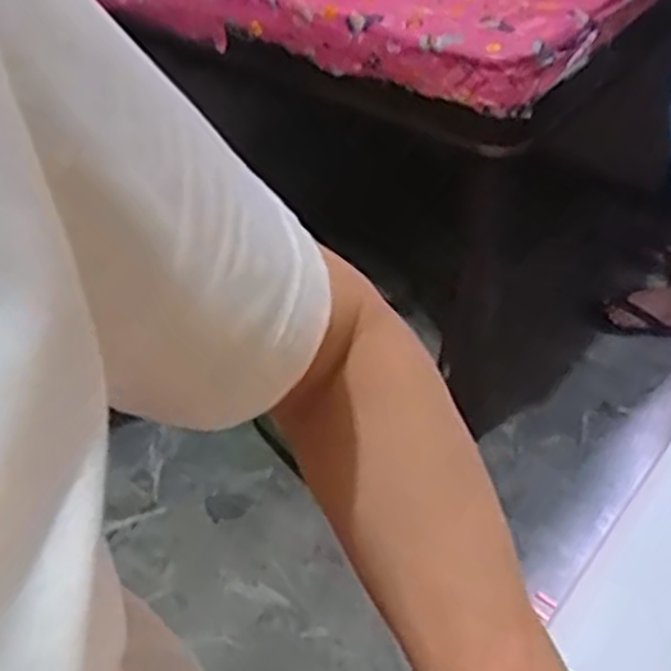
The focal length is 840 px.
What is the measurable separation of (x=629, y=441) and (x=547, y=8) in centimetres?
93.2

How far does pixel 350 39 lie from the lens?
3.987 ft

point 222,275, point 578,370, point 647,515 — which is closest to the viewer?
point 222,275

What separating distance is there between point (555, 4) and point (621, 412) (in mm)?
912

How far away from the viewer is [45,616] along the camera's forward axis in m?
0.163

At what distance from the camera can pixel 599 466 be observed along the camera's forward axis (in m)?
1.789

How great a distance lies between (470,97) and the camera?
3.676ft

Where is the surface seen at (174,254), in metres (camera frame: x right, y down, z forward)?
(-0.042, -0.021, 0.224)

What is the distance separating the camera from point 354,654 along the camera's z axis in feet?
4.441

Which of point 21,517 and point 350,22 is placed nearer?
point 21,517

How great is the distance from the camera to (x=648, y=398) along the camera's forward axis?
70.97 inches

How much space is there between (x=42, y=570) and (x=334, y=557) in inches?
51.89

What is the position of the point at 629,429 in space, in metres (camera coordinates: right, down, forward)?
(0.628, 0.201, 1.768)

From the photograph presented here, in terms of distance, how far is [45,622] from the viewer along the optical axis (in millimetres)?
162

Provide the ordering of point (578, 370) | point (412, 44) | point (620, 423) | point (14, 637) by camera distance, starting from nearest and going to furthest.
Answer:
point (14, 637) < point (412, 44) < point (620, 423) < point (578, 370)

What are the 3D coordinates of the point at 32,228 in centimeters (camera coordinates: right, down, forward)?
(-6.3, -2.2, 17.8)

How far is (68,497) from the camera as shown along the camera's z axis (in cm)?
17.6

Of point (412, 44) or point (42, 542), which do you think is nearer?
point (42, 542)

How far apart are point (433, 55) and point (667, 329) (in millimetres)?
1039

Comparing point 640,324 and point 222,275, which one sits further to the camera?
point 640,324

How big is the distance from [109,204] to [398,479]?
0.523 feet

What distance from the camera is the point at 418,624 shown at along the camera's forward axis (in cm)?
28.4

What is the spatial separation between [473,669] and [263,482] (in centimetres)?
140.3
